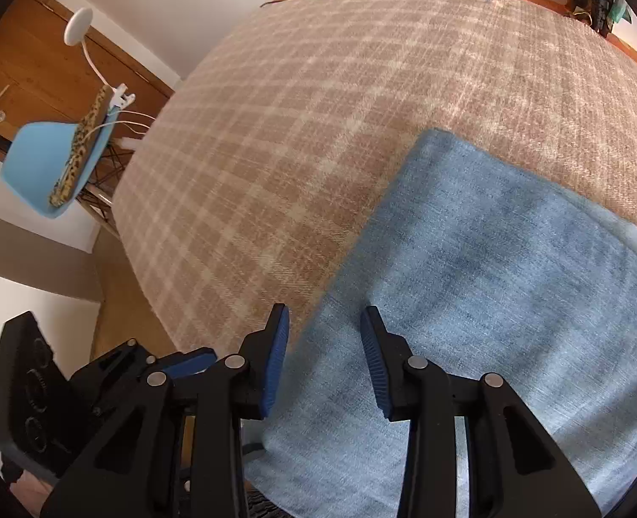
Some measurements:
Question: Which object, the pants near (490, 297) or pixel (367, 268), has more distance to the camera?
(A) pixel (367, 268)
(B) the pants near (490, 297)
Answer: (A) pixel (367, 268)

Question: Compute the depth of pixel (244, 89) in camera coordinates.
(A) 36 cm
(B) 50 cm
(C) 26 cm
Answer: (C) 26 cm

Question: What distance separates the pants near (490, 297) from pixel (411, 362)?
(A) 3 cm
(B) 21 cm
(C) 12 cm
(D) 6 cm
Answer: (D) 6 cm

